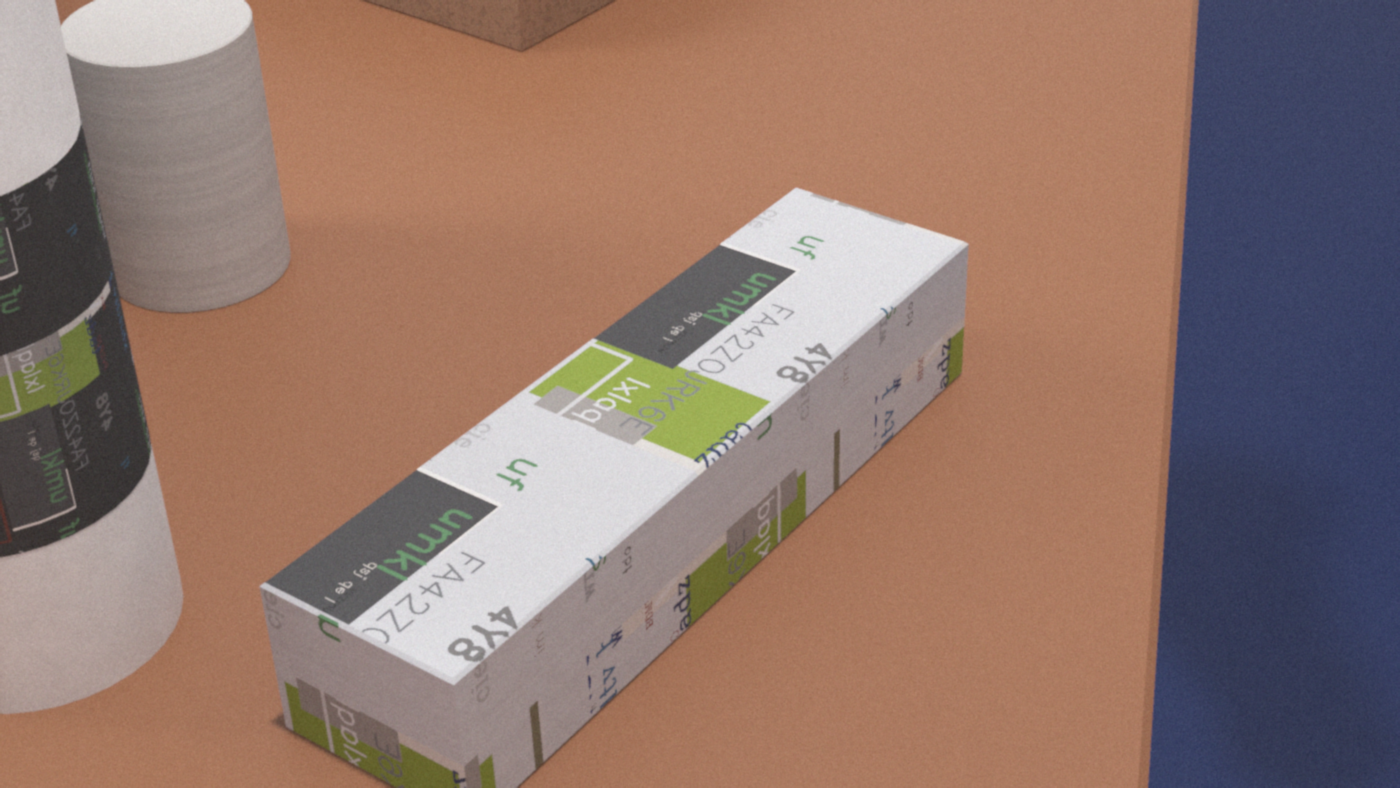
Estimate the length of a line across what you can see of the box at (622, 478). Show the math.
Actual size ≈ 6.1 cm
Edge pixels: (545, 375), (714, 602)
Apparent size = √((714 - 545)² + (602 - 375)²) = 283 px
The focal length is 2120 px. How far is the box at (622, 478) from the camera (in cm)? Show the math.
Distance = focal length × actual size / apparent size = 2120 × 6.1 / 283 = 45.7 cm
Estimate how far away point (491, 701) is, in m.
0.392
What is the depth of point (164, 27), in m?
0.533
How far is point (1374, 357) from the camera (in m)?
1.889
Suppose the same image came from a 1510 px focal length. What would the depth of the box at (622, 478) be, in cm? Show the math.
Distance = focal length × actual size / apparent size = 1510 × 6.1 / 283 = 32.5 cm
